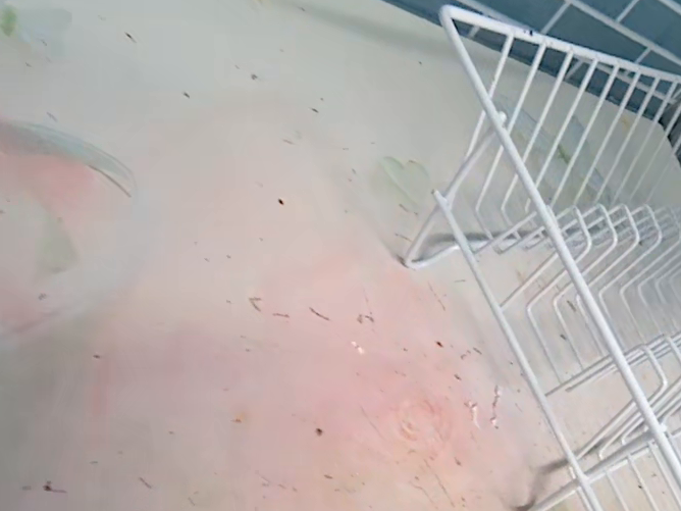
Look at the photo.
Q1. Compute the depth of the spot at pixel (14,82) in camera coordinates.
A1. 35.4 cm.

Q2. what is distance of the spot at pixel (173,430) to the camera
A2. The depth is 29.1 cm.

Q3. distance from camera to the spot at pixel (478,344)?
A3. 39.3 cm.

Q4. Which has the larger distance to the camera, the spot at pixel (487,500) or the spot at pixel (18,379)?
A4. The spot at pixel (487,500), it's more distant.

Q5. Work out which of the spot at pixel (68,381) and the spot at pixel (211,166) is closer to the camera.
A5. It's the spot at pixel (68,381).

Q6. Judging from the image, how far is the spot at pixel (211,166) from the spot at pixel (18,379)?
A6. Just about 13.5 cm.

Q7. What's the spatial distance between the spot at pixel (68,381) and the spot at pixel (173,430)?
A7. It comes to 3.8 cm.

